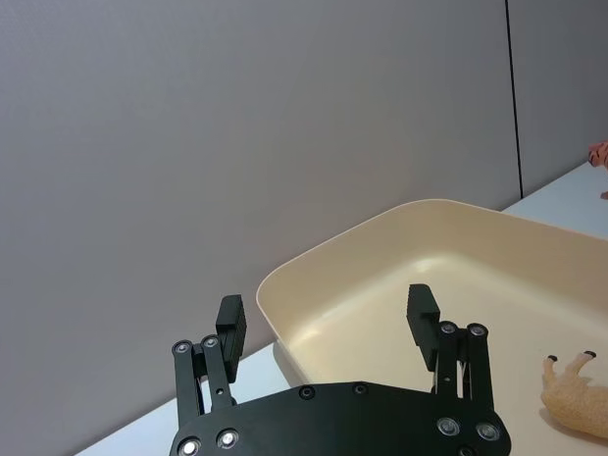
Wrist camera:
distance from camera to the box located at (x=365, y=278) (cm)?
about 43.9 cm
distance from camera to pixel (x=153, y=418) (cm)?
about 37.2 cm
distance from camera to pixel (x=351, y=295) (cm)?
about 43.2 cm
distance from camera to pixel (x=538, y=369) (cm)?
about 30.2 cm
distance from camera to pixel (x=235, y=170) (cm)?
about 35.9 cm
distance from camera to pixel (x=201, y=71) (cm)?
about 32.4 cm
